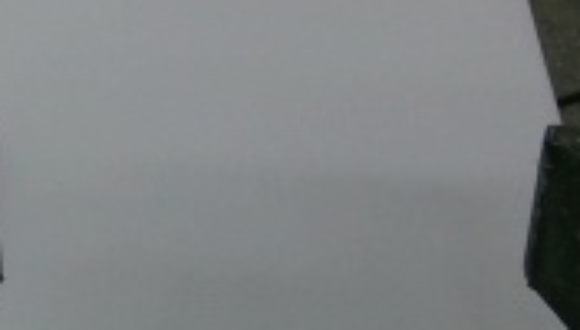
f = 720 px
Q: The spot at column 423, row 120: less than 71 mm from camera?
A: No.
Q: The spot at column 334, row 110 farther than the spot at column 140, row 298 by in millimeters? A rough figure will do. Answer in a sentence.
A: From the camera, the spot at column 334, row 110 is more distant than the spot at column 140, row 298 by 27 mm.
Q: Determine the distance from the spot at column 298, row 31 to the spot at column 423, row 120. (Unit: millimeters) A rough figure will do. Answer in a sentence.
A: The straight-line distance between the spot at column 298, row 31 and the spot at column 423, row 120 is 43 mm.
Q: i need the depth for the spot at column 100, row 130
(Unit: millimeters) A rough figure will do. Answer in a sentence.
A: The spot at column 100, row 130 lies at roughly 164 mm from the camera.
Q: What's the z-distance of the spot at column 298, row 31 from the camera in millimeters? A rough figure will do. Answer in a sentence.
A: Looking through the camera, the spot at column 298, row 31 is about 180 mm away.
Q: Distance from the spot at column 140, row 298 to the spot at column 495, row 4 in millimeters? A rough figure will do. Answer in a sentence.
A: distance from the spot at column 495, row 4 to the spot at column 140, row 298 is roughly 111 mm
